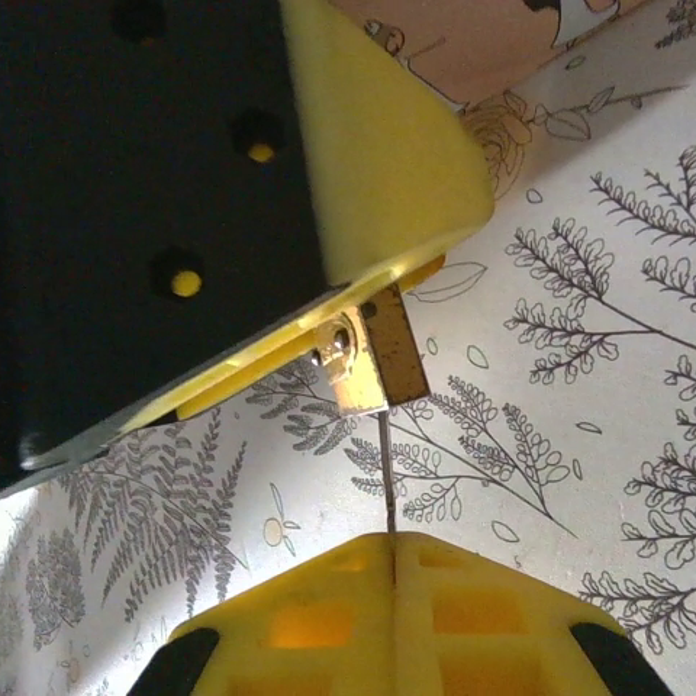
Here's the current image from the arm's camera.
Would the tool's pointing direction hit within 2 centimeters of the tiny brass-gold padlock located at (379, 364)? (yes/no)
no
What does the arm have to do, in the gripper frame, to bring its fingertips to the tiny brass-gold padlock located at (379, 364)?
0.2 centimeters to the left, 3.4 centimeters up, 0.5 centimeters forward
